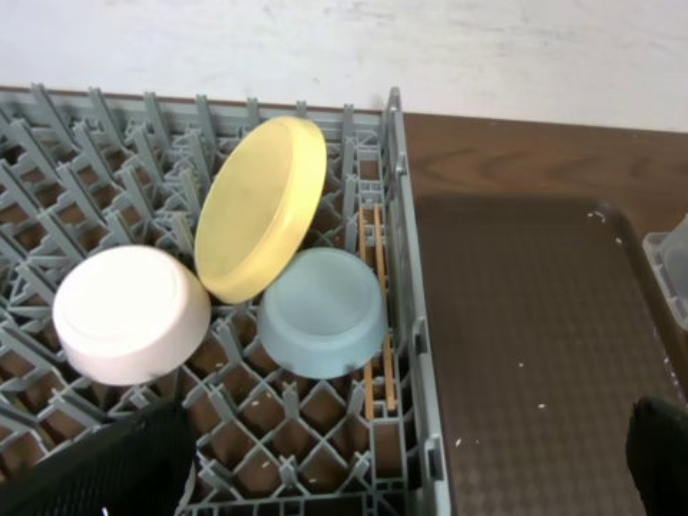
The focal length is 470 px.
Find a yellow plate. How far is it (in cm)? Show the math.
Pixel: (267, 187)
Opposite edges: (219, 298), (298, 119)
Span in pixels = √((298 - 219)² + (298 - 119)²) = 196 px
True span ≈ 16.6 cm
Distance = focal length × true span / span in pixels = 470 × 16.6 / 196 = 39.8 cm
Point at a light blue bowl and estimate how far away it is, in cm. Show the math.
Pixel: (321, 320)
Opposite edges: (322, 248), (322, 377)
Span in pixels = 377 - 248 = 129 px
True span ≈ 11.1 cm
Distance = focal length × true span / span in pixels = 470 × 11.1 / 129 = 40.4 cm
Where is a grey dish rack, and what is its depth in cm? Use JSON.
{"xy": [280, 420], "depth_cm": 41.7}
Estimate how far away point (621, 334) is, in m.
0.526
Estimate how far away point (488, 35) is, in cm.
57.9
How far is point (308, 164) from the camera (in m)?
0.371
